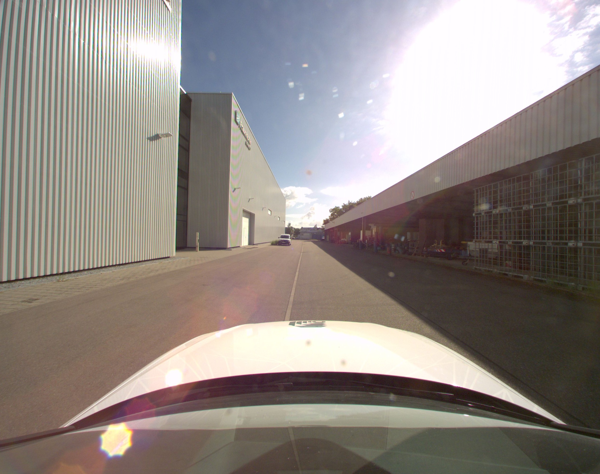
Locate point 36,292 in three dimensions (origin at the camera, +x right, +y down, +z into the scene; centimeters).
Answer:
(-590, 124, 494)

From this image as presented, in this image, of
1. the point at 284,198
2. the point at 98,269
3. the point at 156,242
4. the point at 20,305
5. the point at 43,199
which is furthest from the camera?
the point at 284,198

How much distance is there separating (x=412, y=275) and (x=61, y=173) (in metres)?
11.9

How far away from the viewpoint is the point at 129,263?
924cm

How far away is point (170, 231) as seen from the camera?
11.8m

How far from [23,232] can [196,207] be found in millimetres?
15681

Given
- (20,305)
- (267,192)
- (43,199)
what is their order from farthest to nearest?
(267,192) → (43,199) → (20,305)

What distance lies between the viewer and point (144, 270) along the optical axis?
832 cm

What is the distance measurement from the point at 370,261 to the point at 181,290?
1022 centimetres

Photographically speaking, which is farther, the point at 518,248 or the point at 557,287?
the point at 518,248

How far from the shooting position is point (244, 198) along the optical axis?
85.7 ft

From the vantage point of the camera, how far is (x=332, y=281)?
7.52 metres

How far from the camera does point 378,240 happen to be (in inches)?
958

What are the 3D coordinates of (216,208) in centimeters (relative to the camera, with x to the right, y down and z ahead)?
(-811, -247, 2078)

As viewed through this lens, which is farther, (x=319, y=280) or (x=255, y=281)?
(x=319, y=280)

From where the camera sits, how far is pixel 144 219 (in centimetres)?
991

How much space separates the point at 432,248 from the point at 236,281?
12.5 m

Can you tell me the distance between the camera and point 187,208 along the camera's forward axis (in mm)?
20755

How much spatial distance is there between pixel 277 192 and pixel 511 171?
4800 cm

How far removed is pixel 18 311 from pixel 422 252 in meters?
16.5

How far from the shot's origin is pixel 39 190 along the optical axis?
5918 millimetres

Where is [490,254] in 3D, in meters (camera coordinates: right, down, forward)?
(7.27, 0.74, 8.77)

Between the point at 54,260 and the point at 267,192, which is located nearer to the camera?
the point at 54,260
